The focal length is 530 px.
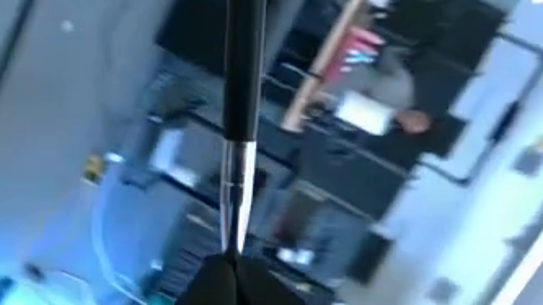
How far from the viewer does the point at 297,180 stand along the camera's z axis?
3190mm

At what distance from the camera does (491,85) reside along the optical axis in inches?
132.36

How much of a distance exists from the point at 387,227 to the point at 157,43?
5.786 feet

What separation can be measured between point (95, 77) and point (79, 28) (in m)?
0.35

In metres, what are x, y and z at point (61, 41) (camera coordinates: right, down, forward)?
(-0.831, -0.441, 2.023)

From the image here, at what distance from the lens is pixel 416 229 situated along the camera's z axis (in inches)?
132.92

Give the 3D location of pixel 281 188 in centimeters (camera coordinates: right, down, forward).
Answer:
(4.6, 21.4, 317.0)

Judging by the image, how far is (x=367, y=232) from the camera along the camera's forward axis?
323.3 centimetres

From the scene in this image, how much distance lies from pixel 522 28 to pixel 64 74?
2.63 meters

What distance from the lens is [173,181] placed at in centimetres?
349.6

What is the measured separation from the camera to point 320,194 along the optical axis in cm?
316.9

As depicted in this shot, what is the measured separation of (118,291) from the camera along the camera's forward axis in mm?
4071

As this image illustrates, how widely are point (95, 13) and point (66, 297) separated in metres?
2.10

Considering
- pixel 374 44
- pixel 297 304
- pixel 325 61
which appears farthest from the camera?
pixel 374 44

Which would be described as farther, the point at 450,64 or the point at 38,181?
the point at 450,64

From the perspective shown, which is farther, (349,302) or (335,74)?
(349,302)

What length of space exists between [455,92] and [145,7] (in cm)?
180.7

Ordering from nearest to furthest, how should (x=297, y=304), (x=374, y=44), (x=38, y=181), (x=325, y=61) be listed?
(x=297, y=304) → (x=38, y=181) → (x=325, y=61) → (x=374, y=44)

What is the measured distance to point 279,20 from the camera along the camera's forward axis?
9.601ft

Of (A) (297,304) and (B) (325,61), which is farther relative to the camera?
(B) (325,61)

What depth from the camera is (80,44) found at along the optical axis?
215.5 centimetres

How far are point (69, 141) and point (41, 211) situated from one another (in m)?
0.40

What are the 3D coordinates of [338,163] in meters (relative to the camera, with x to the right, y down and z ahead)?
(0.375, 0.071, 3.214)
